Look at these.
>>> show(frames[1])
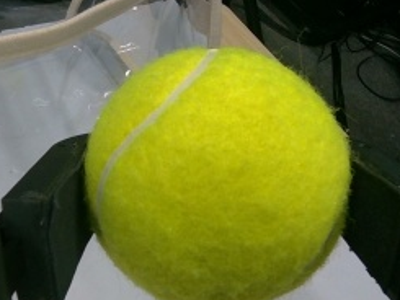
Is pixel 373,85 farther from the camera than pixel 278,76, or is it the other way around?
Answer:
pixel 373,85
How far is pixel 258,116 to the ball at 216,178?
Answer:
1.5 cm
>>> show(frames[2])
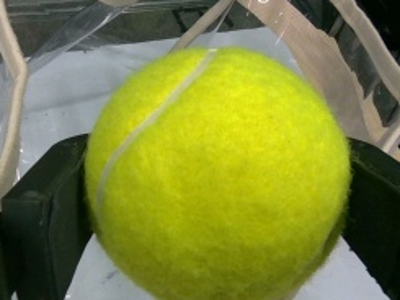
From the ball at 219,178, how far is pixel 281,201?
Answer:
1.3 cm
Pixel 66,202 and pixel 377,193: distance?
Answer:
6.7 cm
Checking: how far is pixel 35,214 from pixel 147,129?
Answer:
2.7 cm
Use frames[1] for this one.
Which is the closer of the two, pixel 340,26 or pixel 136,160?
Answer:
pixel 136,160
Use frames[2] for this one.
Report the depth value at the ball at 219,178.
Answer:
6.8 cm
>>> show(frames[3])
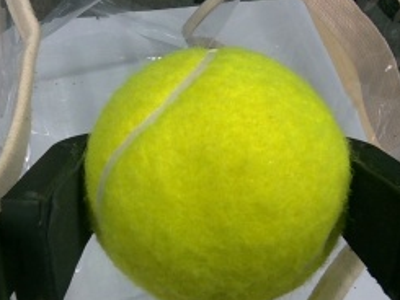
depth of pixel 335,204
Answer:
7.9 cm
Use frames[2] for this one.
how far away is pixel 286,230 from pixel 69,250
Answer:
4.6 cm
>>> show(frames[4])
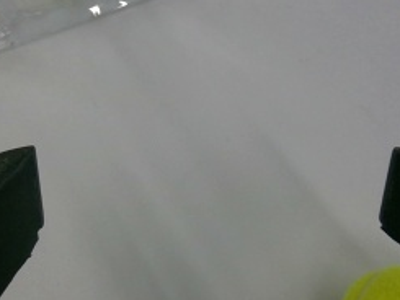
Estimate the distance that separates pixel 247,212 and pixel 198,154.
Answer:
4.7 cm
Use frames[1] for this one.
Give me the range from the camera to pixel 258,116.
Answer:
7.1 cm
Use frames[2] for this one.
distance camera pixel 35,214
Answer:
6.5 cm
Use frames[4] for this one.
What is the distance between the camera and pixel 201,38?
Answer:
27.6 cm
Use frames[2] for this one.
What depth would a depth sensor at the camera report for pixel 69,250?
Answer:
7.6 cm
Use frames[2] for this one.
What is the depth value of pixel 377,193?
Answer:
7.9 cm
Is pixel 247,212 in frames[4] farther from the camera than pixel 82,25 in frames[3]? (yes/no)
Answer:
no
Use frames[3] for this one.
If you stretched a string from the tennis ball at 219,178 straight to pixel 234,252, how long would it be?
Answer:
1.5 cm
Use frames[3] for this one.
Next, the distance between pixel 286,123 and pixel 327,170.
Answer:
1.4 cm
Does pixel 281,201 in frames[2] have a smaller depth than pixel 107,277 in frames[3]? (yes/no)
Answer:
yes
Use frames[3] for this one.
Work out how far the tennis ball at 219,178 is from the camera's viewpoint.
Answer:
6.9 cm
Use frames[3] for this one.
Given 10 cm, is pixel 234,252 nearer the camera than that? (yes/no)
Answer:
yes
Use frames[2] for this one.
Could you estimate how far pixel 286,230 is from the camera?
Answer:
7.1 cm
